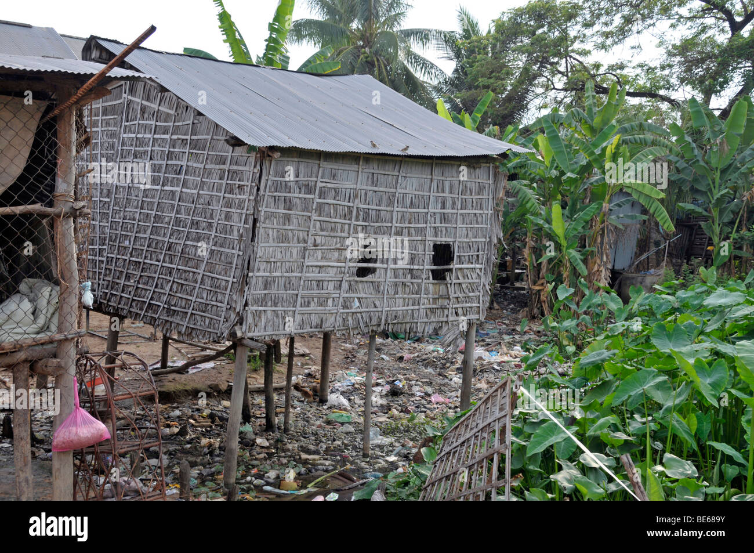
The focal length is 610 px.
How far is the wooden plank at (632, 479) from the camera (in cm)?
310.0
